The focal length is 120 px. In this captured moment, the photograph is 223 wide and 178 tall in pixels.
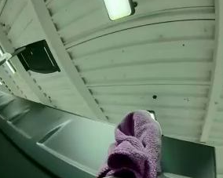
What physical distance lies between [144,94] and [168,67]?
0.566 m

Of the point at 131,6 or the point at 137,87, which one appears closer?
the point at 131,6

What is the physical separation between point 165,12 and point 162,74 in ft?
2.278

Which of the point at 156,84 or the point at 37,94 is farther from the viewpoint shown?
the point at 37,94

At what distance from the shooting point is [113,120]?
2586 mm

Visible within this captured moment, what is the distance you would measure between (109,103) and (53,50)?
1.274m

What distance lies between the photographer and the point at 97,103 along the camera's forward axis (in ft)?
8.096

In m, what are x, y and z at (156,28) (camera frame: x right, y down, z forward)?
(0.423, -0.633, 1.122)

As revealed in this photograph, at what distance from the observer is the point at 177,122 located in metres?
1.687

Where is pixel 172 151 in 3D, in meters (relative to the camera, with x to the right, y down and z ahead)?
(0.091, 0.097, 0.149)

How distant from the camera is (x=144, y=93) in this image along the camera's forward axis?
171.3 cm

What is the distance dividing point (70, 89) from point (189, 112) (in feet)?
7.635

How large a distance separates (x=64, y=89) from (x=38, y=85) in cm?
118.7

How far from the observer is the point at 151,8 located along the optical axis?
1.047 m

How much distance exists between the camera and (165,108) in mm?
1654

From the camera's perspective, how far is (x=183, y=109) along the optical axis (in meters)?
1.486

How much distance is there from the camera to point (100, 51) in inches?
65.77

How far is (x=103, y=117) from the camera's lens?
2624mm

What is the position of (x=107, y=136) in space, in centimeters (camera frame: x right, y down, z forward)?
(-1.0, 8.3, 20.1)

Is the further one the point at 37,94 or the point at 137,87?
the point at 37,94

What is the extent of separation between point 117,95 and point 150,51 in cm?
96.1

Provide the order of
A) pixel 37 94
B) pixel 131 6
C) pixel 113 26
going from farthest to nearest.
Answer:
pixel 37 94, pixel 113 26, pixel 131 6

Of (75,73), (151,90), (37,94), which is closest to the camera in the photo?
(151,90)
